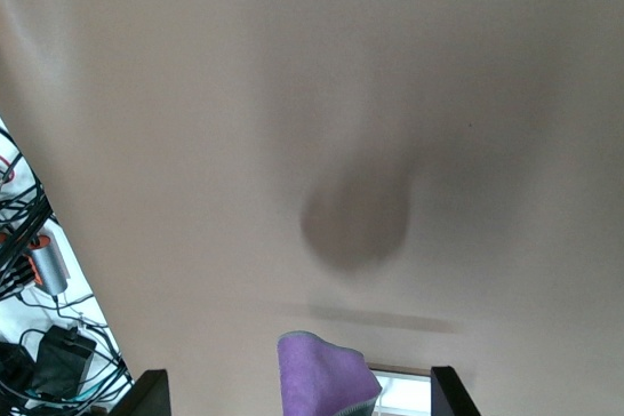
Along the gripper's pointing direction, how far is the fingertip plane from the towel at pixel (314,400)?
145 mm
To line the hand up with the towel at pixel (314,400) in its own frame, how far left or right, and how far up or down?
1 mm right, then 94 mm down
